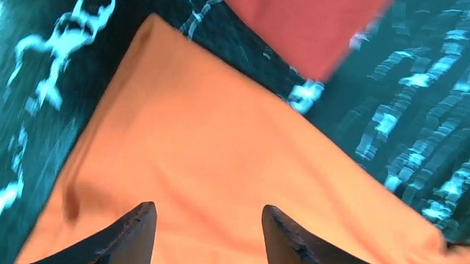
The straight-line distance between the gripper tips and the cloth at x=184, y=134 is 67 mm.
